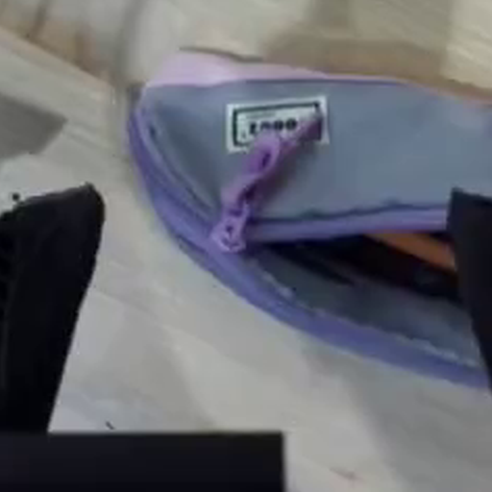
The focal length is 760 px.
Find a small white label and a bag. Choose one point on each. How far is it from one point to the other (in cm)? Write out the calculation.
Small white label: at (259, 117), depth ≈ 29.4 cm
Bag: at (301, 163), depth ≈ 27.7 cm
Gap across the image ≈ 2.3 cm
Depth gap = 29.4 − 27.7 = 1.7 cm
Distance = √(gap across the image² + depth gap²) = √(2.3² + 1.7²) = 2.9 cm
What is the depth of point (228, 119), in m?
0.296
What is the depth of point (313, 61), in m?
0.338
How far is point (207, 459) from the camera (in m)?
0.092
